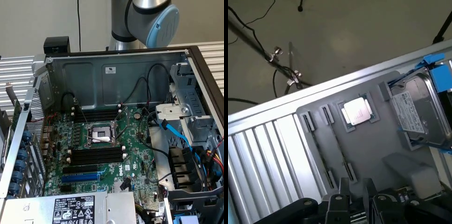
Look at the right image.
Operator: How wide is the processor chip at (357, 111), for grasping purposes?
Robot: It's about 5.0 cm across.
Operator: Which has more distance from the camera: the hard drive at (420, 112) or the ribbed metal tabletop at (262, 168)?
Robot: I think the ribbed metal tabletop.
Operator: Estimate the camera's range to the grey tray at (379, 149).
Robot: Depth: 34.1 cm.
